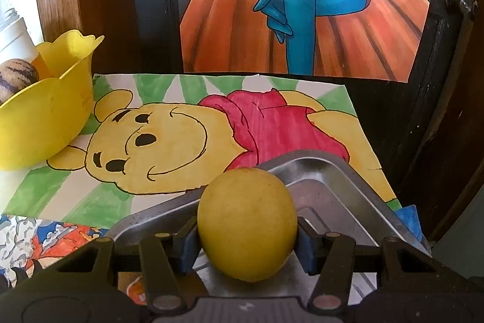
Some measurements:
Input: The yellow round fruit located at x=247, y=224 — how wide is it in reality (inches)? Just the number.
Output: 1.9
Input: How far into the scene is the yellow bowl located at x=45, y=116, counting from the camera (inches)? Just the number.
Output: 7.8
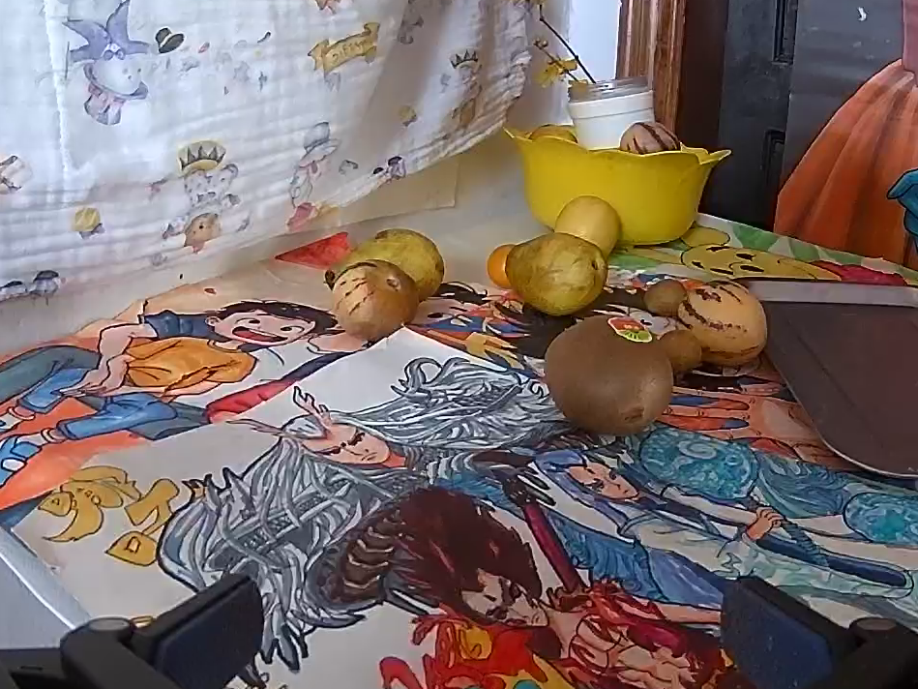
Input: The brown kiwi located at x=611, y=384 — how wide is it in reality (inches)? Just the number.
Output: 2.2
Input: How far into the scene is the grey metal tray located at x=907, y=388, counting from the camera (inches)? Just the number.
Output: 15.2
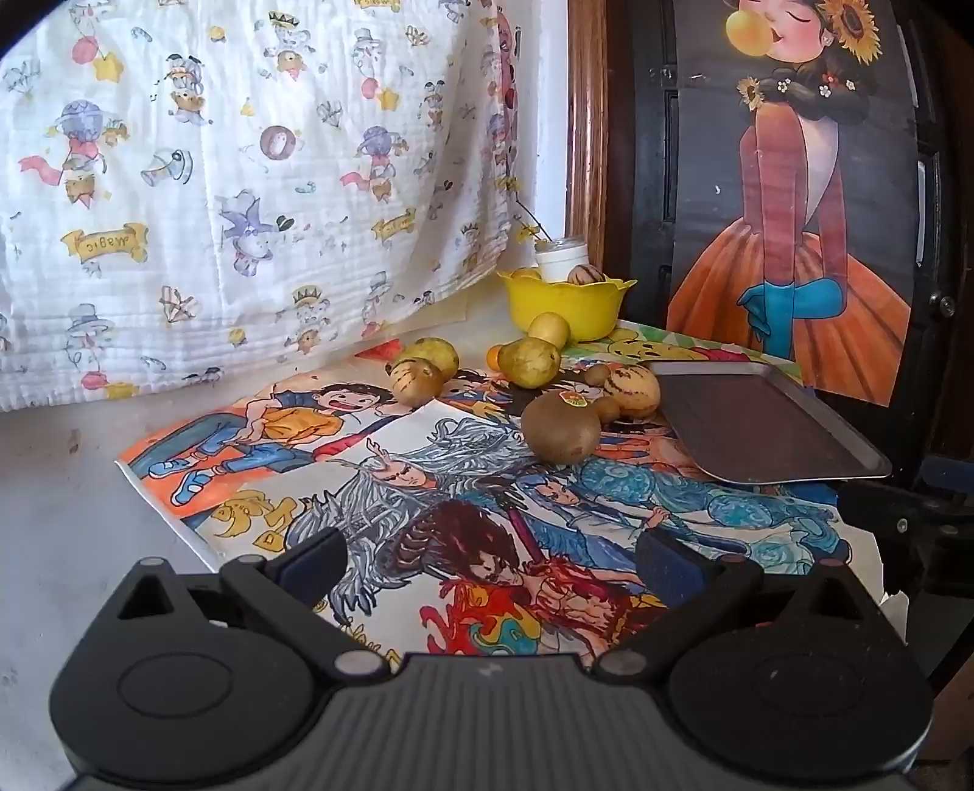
Input: How far into the scene is the green-yellow fruit located at x=529, y=364, counting from the camera (inches)? Just the number.
Output: 18.0
